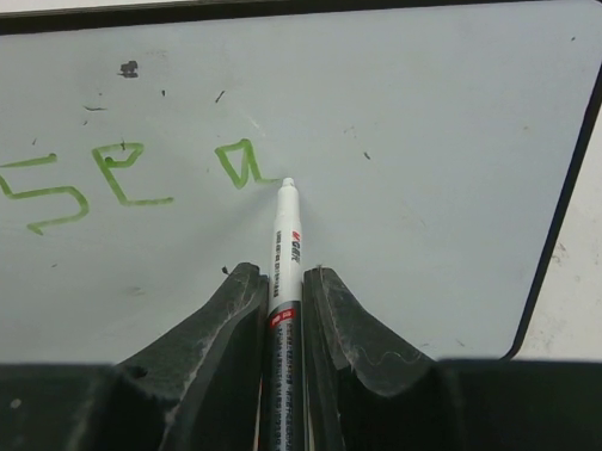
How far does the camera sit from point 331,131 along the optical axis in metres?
0.192

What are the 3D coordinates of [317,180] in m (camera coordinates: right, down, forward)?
(0.006, -0.018, 0.202)

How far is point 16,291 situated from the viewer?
20.5cm

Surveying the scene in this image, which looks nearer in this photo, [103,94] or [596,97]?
[103,94]

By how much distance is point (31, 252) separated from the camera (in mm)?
196

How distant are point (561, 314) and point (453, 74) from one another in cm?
23.1

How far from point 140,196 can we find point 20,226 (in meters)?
0.045

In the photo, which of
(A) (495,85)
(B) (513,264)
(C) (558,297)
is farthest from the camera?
(C) (558,297)

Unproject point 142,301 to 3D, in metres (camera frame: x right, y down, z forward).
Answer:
(-0.068, 0.032, 0.221)

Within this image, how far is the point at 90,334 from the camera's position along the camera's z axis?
225mm

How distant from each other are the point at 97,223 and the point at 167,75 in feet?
0.210

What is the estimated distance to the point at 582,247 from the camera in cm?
37.6

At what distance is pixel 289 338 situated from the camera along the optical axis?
118 mm

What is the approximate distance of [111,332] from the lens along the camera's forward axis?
227mm

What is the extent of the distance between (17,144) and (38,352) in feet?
0.328

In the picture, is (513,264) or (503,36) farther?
(513,264)

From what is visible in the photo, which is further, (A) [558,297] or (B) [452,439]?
(A) [558,297]

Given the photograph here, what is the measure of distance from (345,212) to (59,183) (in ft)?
0.358

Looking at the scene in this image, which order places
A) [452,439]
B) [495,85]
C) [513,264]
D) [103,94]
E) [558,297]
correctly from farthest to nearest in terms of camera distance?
[558,297], [513,264], [495,85], [103,94], [452,439]

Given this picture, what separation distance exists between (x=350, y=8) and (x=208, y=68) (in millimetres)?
51

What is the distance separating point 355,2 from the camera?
0.169 metres

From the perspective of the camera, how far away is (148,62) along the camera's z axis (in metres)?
0.166

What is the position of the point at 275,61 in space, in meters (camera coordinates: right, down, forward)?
(-0.009, -0.055, 0.173)
